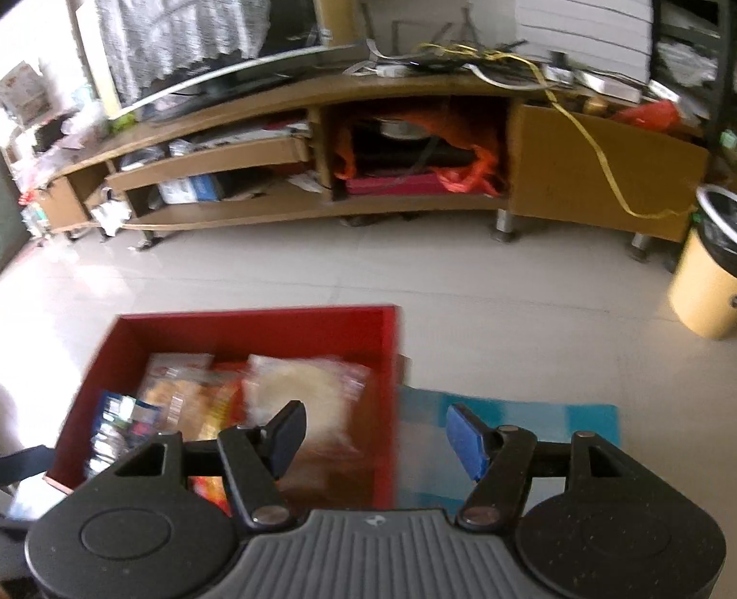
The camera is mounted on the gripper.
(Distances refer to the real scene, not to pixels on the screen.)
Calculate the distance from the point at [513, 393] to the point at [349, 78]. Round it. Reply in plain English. Estimated: 72 centimeters.
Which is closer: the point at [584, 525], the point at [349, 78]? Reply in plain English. The point at [584, 525] is nearer.
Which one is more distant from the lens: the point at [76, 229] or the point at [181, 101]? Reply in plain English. The more distant is the point at [76, 229].
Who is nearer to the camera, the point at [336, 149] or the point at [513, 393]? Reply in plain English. I'd say the point at [513, 393].
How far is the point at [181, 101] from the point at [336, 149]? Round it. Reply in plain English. Estimated: 73 centimeters.
